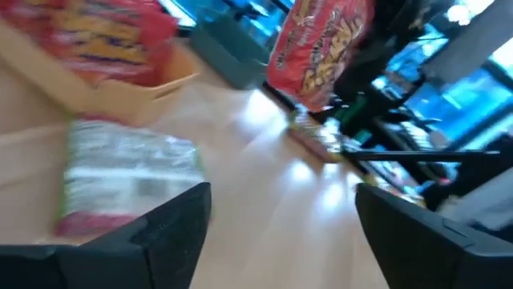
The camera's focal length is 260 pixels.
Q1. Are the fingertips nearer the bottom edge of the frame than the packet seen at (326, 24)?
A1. Yes.

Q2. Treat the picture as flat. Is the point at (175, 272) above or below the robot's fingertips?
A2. The point at (175, 272) appears below the robot's fingertips in the picture.

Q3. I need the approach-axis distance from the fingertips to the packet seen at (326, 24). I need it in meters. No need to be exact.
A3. I'd say 0.18 m.

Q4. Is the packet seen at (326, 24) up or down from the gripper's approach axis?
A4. The gripper should go up.

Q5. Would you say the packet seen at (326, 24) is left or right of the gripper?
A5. Pretty sure it's right.

